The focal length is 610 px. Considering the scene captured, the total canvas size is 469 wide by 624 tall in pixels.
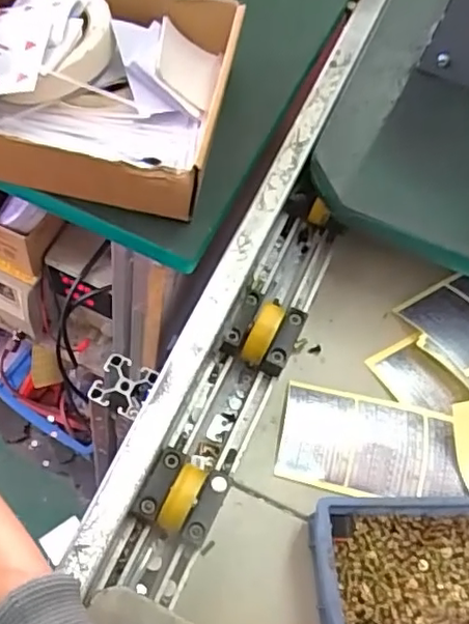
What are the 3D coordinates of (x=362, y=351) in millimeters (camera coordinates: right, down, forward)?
(105, 37, 545)

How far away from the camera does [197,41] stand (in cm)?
54.8

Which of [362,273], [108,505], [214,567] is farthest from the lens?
[362,273]

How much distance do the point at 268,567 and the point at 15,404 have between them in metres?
0.662

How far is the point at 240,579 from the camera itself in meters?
0.422

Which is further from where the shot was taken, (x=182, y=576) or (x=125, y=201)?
(x=125, y=201)

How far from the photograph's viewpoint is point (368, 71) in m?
0.592

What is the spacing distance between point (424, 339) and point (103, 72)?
0.333 meters

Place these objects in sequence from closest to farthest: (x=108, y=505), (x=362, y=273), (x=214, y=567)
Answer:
(x=108, y=505), (x=214, y=567), (x=362, y=273)

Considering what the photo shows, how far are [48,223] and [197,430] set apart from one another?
0.330 meters

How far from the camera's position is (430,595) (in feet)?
1.377

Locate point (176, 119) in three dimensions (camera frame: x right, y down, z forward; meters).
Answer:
(-0.049, -0.147, 0.497)

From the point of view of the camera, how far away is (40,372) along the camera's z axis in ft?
3.207

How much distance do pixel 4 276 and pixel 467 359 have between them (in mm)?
489

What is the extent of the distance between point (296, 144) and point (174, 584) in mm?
357

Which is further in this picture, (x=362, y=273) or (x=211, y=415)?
(x=362, y=273)

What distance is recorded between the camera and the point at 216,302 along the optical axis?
0.442 meters

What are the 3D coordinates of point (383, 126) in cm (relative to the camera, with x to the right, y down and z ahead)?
(11.7, -14.9, 55.9)

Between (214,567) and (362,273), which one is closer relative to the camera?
(214,567)

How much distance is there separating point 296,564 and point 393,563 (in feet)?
0.214

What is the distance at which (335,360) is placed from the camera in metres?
0.534

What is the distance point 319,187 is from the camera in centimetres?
52.9

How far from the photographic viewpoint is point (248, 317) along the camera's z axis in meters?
0.470
